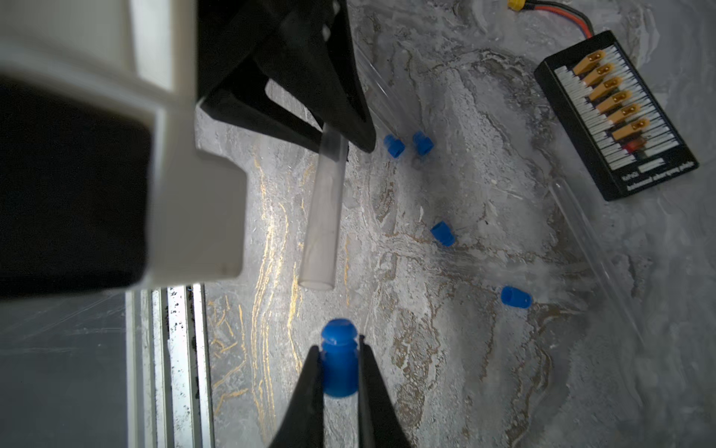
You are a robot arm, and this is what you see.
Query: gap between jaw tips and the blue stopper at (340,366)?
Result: 1.2 centimetres.
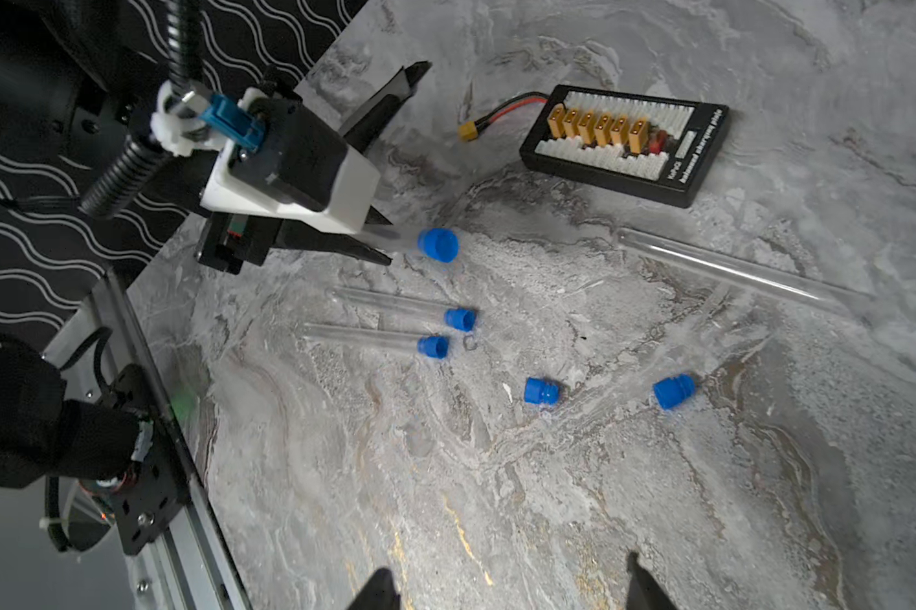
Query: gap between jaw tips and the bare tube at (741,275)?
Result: 24.5 centimetres.
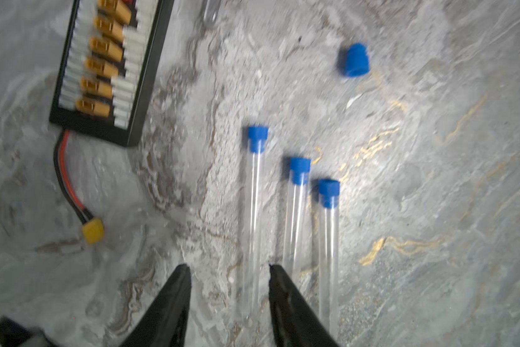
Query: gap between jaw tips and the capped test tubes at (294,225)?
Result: 9.7 centimetres.
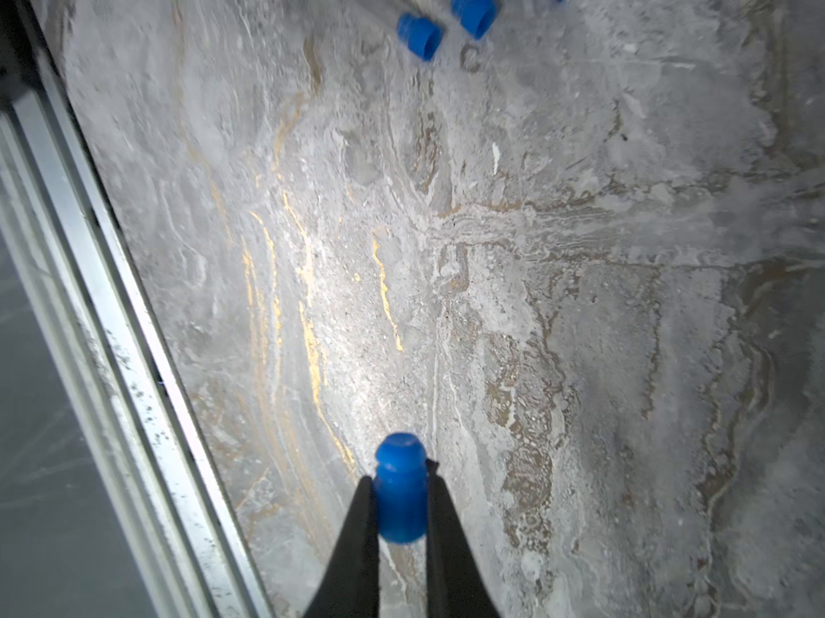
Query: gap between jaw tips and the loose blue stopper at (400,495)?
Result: 1.3 centimetres.
